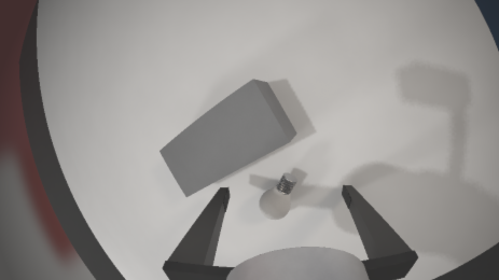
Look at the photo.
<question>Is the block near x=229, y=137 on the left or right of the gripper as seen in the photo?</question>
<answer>left</answer>
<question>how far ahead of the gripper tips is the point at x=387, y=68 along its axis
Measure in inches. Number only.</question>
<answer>0.5</answer>
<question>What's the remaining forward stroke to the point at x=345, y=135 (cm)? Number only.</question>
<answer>1.1</answer>
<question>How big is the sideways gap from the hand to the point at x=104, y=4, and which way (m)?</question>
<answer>left: 0.238</answer>
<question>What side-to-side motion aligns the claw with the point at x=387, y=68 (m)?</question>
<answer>right: 0.070</answer>
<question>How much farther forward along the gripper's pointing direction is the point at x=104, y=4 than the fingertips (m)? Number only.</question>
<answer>0.114</answer>
